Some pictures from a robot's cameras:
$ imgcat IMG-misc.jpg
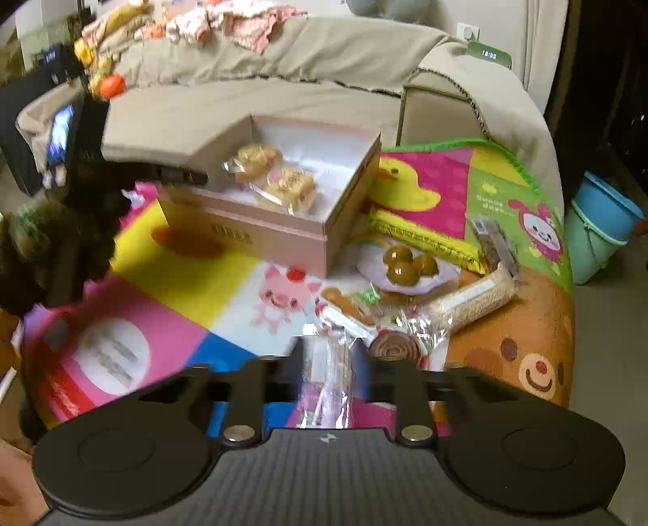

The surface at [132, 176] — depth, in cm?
20.5
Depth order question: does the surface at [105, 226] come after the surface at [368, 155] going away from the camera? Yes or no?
No.
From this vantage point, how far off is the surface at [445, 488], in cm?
3.9
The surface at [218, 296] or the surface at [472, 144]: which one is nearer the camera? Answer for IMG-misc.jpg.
surface at [218, 296]
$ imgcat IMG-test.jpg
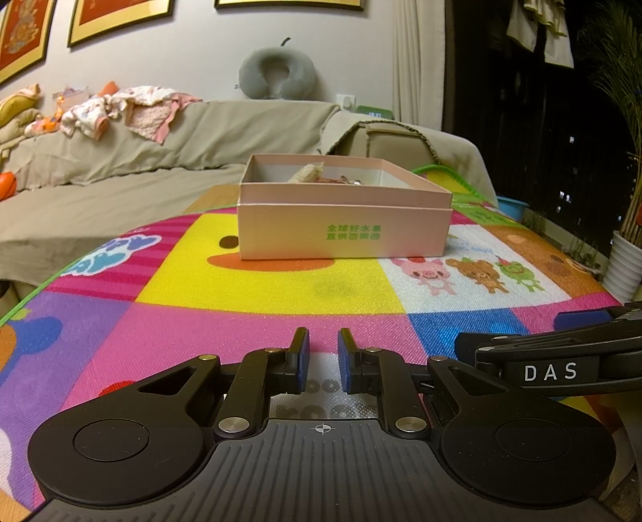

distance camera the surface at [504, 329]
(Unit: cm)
19.3
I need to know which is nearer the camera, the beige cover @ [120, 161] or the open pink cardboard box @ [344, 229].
open pink cardboard box
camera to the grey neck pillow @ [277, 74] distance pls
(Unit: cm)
112.0
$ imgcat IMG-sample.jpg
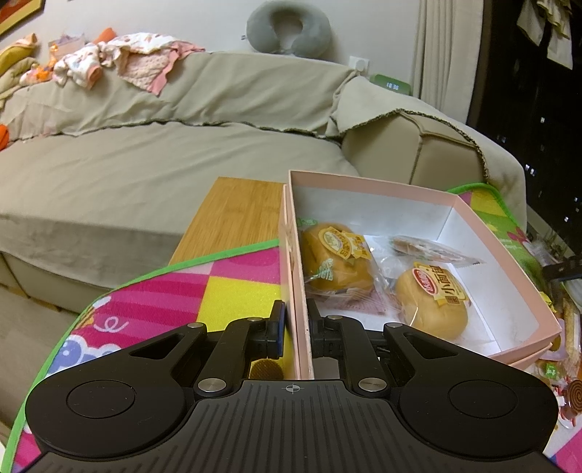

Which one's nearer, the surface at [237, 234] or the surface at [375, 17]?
surface at [237, 234]
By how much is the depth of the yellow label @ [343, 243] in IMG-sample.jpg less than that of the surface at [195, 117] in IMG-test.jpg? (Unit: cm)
80.2
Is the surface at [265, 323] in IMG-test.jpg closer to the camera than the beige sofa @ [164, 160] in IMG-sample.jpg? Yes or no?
Yes.
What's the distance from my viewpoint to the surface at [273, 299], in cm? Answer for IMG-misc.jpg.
27.2
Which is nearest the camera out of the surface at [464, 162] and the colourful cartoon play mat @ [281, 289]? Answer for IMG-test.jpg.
colourful cartoon play mat @ [281, 289]
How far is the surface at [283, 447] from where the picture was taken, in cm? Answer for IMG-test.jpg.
5.3
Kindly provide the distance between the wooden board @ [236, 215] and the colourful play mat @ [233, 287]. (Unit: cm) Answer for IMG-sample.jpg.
12.5
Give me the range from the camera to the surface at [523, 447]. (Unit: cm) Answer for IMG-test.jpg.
4.3
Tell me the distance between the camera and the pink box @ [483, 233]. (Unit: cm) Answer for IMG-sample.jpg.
21.1
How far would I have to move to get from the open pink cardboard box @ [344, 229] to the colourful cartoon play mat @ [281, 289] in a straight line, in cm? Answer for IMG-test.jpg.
8.1
